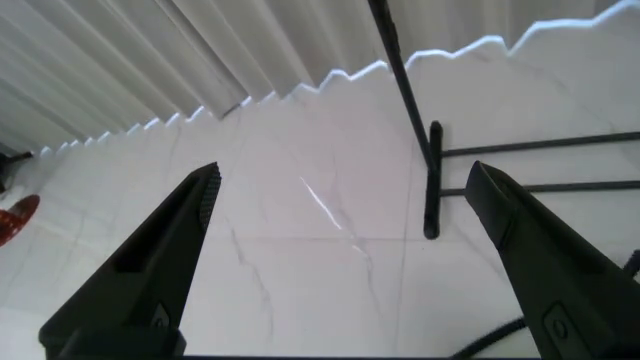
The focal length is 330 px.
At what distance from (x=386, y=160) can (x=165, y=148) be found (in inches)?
50.39

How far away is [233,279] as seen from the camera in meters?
1.110

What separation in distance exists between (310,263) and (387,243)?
248 mm

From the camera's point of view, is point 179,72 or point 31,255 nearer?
point 179,72

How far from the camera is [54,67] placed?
1.744 metres

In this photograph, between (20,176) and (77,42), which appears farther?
(20,176)

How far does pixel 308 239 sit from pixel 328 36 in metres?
0.829

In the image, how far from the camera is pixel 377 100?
1281mm

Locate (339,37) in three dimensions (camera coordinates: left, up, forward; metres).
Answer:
(-0.097, 0.589, 1.308)

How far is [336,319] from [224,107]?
1233 millimetres

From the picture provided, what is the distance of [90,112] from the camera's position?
205.0 cm

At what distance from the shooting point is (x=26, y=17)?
1490mm

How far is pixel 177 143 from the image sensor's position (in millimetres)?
1762

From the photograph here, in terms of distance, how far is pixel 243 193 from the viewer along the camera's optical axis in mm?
1319

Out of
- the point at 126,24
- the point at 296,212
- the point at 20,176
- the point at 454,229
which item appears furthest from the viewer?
the point at 20,176

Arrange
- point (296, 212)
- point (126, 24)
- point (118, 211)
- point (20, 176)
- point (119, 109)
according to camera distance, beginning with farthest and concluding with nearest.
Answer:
point (20, 176), point (119, 109), point (118, 211), point (126, 24), point (296, 212)

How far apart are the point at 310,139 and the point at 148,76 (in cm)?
97.1

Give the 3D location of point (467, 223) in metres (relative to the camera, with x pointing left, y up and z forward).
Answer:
(-0.408, -0.109, 0.869)

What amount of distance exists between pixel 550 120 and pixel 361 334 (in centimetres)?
80.9

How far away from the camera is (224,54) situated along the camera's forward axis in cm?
143.5

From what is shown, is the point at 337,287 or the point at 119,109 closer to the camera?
the point at 337,287

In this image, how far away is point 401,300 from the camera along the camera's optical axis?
837 millimetres

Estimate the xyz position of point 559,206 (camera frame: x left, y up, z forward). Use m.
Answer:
(-0.602, -0.057, 0.792)
